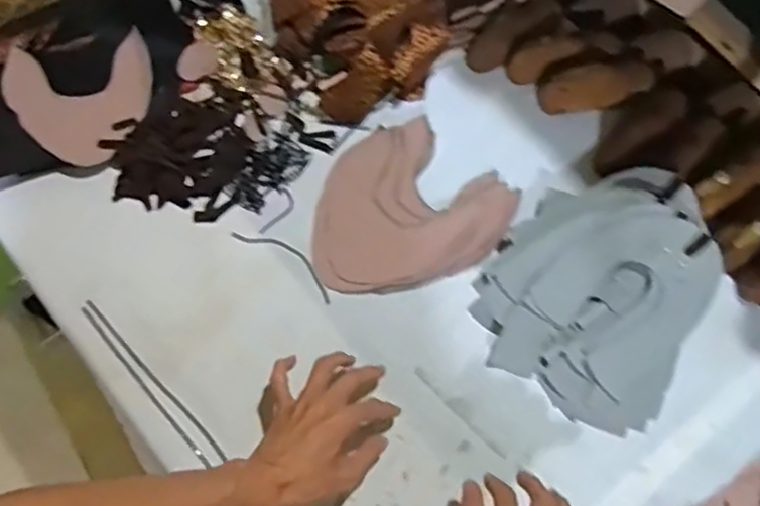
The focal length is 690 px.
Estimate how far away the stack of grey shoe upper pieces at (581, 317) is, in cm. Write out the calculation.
Opposite edges: (675, 176), (561, 412)
Physical span ≈ 26.3 cm
Span in pixels = √((675 − 561)² + (412 − 176)²) = 262 px
Depth = focal length × physical span / span in pixels = 690 × 26.3 / 262 = 69.3 cm
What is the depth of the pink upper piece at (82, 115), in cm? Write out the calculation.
Opposite edges: (1, 94), (152, 94)
Physical span ≈ 17.5 cm
Span in pixels = 152 − 1 = 151 px
Depth = focal length × physical span / span in pixels = 690 × 17.5 / 151 = 80.0 cm
